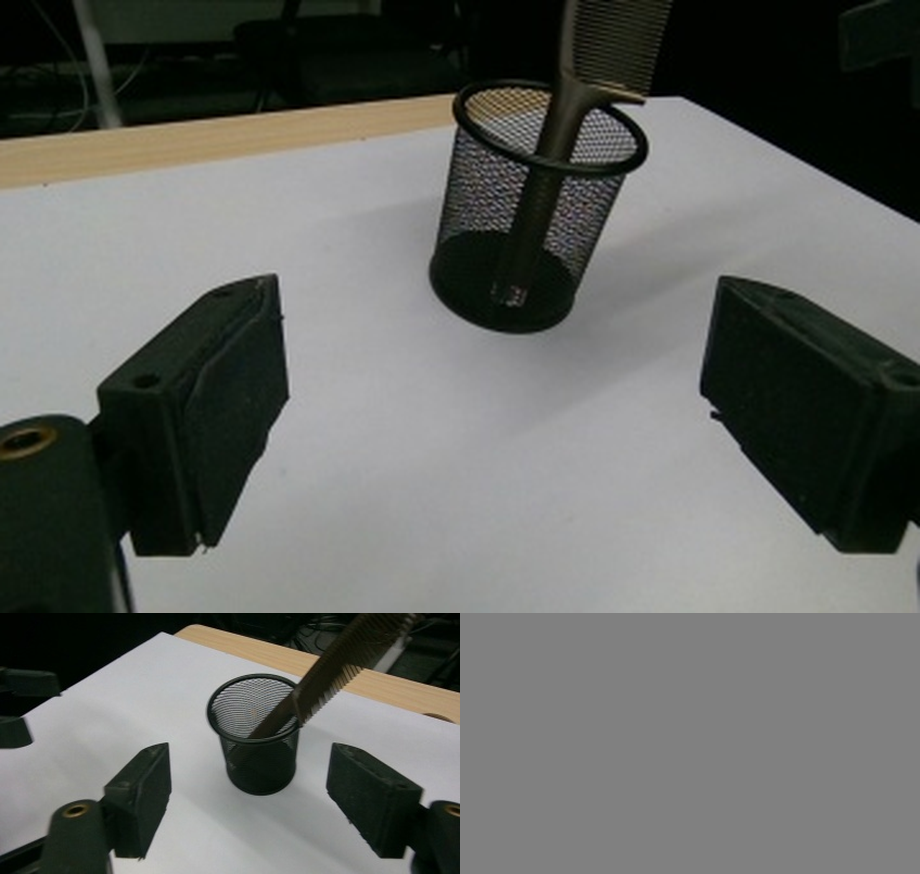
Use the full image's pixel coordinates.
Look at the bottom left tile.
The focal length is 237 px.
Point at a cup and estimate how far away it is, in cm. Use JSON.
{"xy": [260, 768], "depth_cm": 22.0}
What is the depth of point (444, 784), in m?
0.240
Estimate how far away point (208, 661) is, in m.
0.442
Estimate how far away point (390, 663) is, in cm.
128.8
